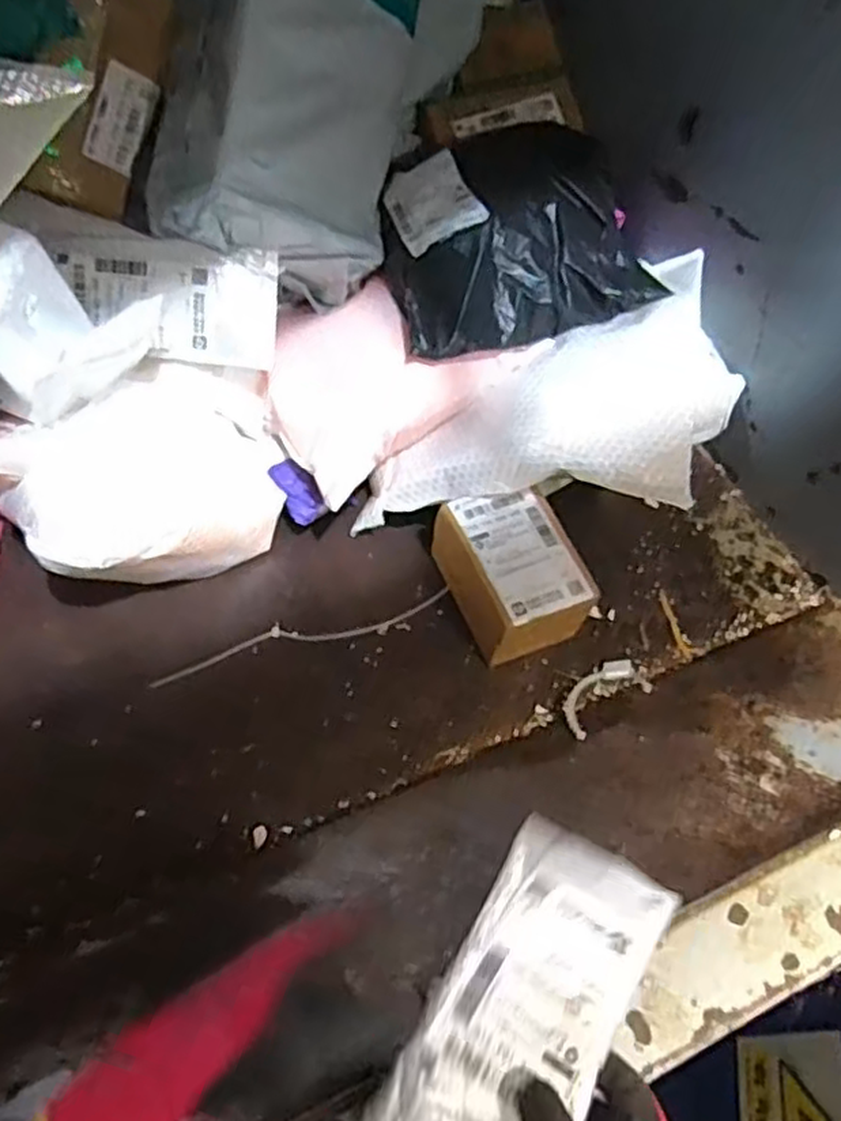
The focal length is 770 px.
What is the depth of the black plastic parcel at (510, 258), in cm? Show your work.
Opposite edges: (388, 286), (617, 199)
True size ≈ 22.6 cm
Size in pixels = sqrt((617 - 388)^2 + (286 - 199)^2) = 245 px
Depth = focal length * true size / size in pixels = 770 * 22.6 / 245 = 71.0 cm
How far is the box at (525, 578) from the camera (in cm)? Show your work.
Opposite edges: (474, 498), (550, 647)
True size ≈ 14.9 cm
Size in pixels = sqrt((550 - 474)^2 + (647 - 498)^2) = 167 px
Depth = focal length * true size / size in pixels = 770 * 14.9 / 167 = 68.7 cm
